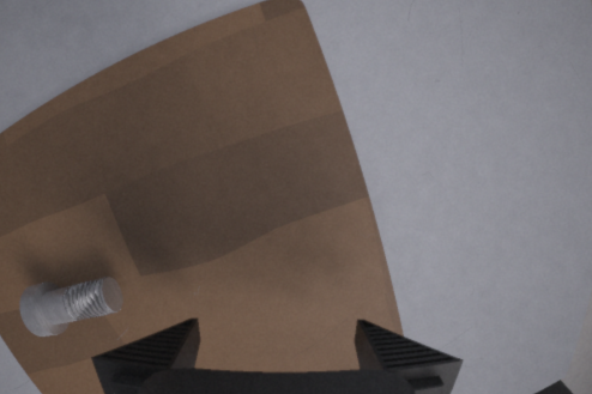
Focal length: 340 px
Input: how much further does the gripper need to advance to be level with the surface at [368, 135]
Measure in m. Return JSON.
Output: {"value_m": 0.030}
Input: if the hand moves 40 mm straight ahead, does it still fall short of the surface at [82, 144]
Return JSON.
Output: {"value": false}
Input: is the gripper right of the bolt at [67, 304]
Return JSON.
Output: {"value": true}
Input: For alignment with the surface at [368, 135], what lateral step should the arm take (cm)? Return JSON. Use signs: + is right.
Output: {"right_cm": 4.3}
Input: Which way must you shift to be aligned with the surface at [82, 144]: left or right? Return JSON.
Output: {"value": "left"}
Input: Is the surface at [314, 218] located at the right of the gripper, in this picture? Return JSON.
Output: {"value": true}
